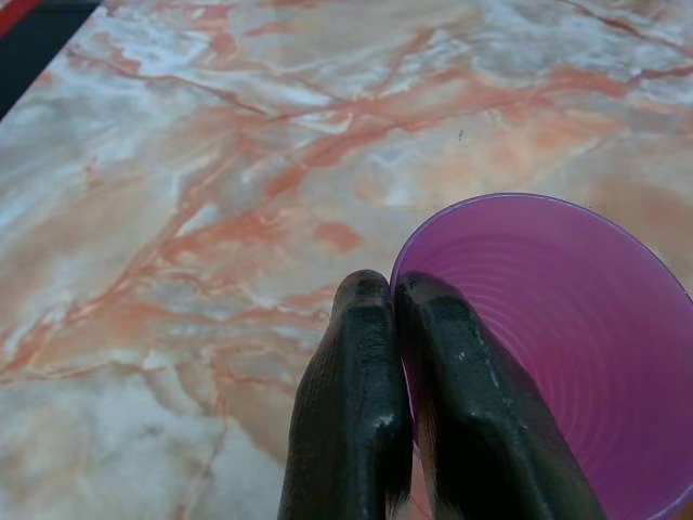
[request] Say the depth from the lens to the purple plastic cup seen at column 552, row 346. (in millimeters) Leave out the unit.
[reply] 139
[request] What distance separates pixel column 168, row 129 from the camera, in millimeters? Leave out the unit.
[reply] 303
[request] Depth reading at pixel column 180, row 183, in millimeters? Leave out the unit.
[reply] 264
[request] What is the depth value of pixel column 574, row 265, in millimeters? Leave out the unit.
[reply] 131
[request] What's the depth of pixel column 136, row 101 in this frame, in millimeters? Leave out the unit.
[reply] 328
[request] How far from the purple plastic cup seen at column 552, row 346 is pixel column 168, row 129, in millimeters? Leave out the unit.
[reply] 276
